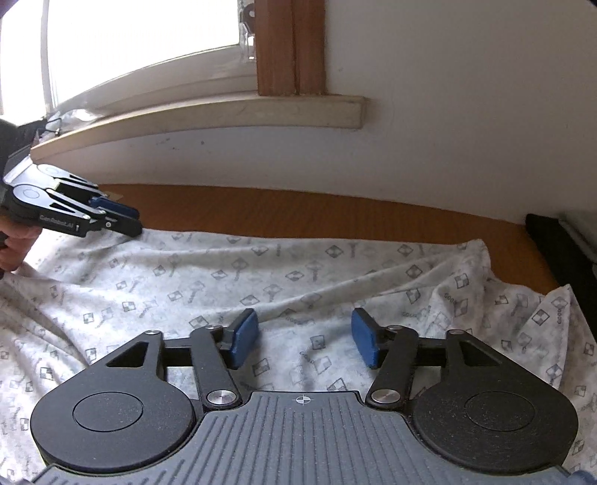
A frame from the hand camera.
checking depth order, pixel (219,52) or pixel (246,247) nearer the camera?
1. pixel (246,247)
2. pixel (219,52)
1
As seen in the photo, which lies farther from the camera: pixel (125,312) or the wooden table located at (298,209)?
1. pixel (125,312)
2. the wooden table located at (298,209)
2
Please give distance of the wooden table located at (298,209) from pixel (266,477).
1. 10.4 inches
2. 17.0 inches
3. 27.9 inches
1
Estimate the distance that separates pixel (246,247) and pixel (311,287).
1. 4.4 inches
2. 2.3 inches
2
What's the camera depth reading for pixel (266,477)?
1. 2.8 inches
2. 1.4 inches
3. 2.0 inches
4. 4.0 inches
2
